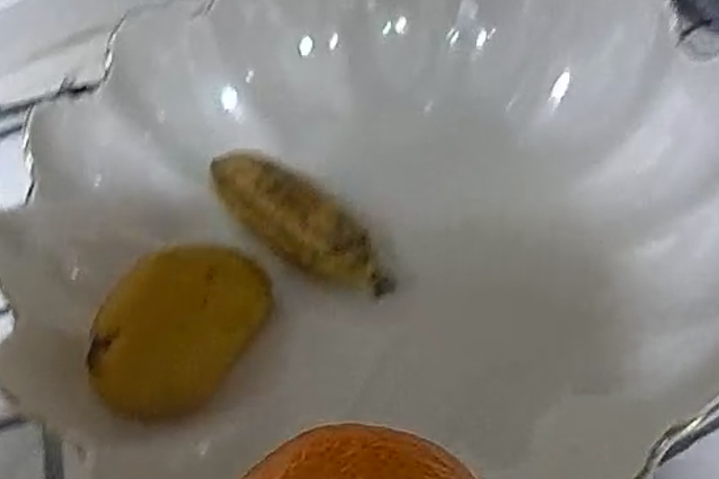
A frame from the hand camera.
(1) I need the yellow mango at the small banana. Do I move it left or right in the picture?
Solution: right
(2) In the wrist camera image, which vertical direction is the small banana from the yellow mango? Reply with down or up.
Solution: up
(3) Is the small banana too wide for a parallel gripper with a 2 centimetres stroke? Answer yes or no.
Solution: Yes
